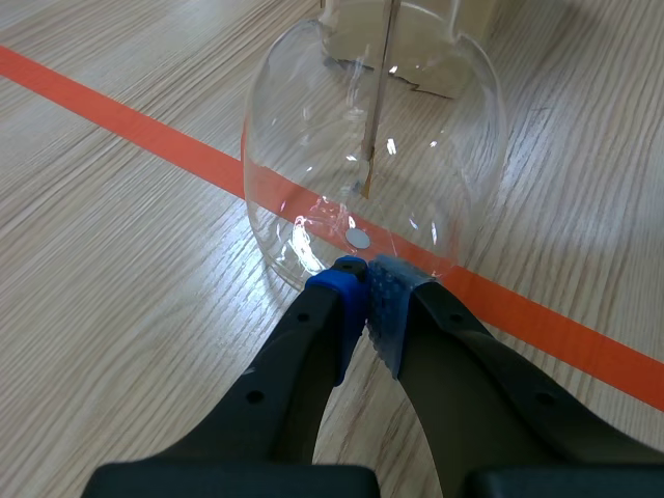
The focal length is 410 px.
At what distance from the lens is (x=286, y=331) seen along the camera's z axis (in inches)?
3.35

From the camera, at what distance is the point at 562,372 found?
0.524ft

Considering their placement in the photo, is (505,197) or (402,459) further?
(505,197)

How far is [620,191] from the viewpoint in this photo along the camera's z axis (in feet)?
0.690

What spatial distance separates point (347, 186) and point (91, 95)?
0.548ft

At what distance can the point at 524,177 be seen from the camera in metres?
0.214

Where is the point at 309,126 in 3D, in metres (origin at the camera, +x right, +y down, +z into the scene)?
(-0.014, -0.071, 0.218)

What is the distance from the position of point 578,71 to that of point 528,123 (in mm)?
69

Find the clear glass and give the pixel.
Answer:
(372, 144)

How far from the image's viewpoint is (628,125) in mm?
237

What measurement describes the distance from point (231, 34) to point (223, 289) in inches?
7.60

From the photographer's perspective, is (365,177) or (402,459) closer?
(402,459)

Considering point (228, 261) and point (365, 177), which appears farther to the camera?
point (365, 177)

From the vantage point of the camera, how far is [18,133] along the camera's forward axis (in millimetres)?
223

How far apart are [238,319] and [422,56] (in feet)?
0.603

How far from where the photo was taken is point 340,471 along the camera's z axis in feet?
0.139

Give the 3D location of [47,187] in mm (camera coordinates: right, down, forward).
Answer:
(-145, -36, 204)

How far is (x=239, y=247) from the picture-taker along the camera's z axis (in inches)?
7.36
